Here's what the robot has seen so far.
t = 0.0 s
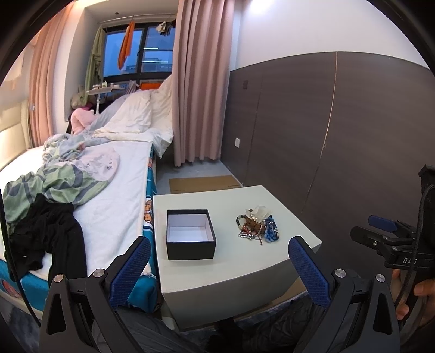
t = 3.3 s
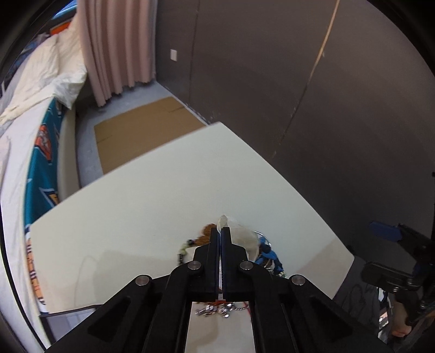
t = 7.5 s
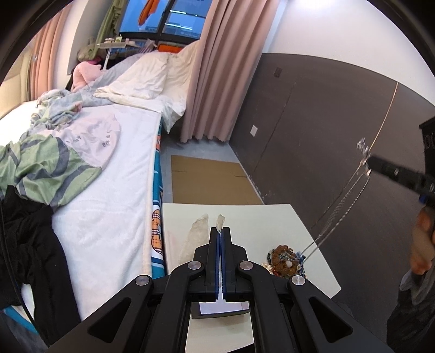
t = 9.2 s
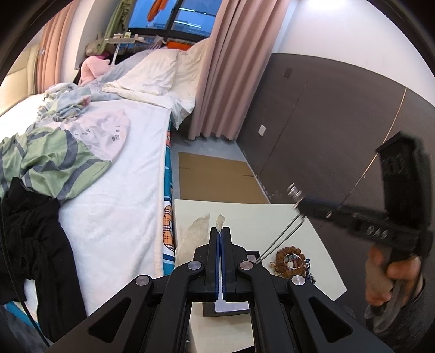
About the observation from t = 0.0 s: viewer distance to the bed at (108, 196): 0.51 metres
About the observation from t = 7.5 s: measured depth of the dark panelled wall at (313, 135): 0.87 metres
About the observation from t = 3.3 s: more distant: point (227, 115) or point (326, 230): point (227, 115)
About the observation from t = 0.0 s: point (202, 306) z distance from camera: 0.34 metres
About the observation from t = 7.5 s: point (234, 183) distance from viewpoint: 1.39 metres
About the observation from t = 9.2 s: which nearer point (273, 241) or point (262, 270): point (262, 270)
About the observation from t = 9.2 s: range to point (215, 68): 1.21 metres
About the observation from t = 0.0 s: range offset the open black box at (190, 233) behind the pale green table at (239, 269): 0.08 metres
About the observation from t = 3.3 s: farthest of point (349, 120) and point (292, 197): point (349, 120)
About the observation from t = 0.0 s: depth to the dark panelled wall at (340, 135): 0.62 metres
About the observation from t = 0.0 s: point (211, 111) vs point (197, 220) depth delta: 1.34 metres
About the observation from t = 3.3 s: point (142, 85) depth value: 1.31 metres
